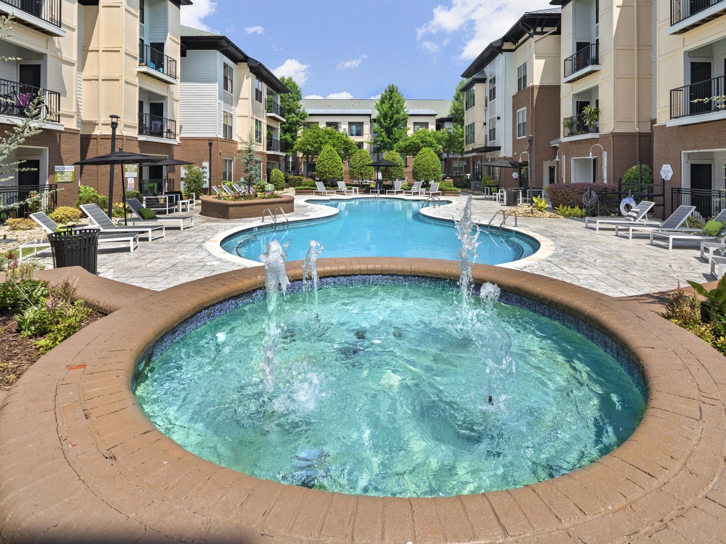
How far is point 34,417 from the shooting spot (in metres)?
3.44

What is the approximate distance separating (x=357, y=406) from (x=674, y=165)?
794 inches

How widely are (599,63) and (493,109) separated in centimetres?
1845

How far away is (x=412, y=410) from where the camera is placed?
186 inches

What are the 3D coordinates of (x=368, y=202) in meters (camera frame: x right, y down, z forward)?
(0.38, -4.65, 32.66)

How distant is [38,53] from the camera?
66.8 feet

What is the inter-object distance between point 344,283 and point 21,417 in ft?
20.3

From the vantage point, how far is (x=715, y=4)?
15894 mm

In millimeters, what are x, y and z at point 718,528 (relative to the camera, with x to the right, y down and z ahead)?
(1759, 1268, 2370)

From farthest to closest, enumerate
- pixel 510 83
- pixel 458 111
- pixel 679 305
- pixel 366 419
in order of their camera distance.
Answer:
pixel 458 111 > pixel 510 83 > pixel 679 305 > pixel 366 419

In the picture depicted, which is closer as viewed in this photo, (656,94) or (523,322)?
(523,322)

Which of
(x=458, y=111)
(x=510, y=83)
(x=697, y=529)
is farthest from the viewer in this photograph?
(x=458, y=111)

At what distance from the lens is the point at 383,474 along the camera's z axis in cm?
377

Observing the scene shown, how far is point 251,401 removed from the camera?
4911 mm

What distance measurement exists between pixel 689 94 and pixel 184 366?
21.3 m

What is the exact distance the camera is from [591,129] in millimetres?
26314

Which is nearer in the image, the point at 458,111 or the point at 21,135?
the point at 21,135

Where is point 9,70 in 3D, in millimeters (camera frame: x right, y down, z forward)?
(-14157, -8076, 19997)

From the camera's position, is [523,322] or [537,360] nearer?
[537,360]

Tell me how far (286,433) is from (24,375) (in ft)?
7.28

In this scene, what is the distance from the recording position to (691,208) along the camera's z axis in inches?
555

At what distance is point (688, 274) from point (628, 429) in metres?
6.76

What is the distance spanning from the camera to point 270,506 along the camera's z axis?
8.50 feet
